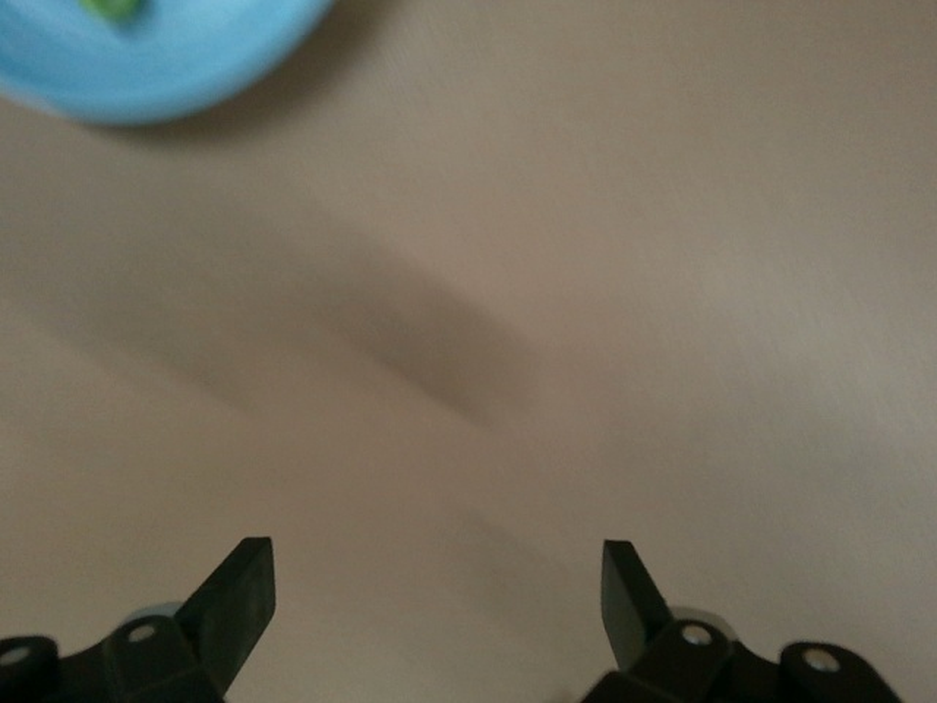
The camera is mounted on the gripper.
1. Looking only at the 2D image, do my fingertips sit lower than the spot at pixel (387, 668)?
No
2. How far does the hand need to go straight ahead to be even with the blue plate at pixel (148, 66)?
4.1 centimeters
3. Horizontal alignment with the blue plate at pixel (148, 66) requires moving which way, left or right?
Left
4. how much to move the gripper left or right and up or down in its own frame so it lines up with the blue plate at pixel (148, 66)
10.0 centimeters left and 15.8 centimeters up
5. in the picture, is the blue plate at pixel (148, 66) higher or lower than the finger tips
Higher
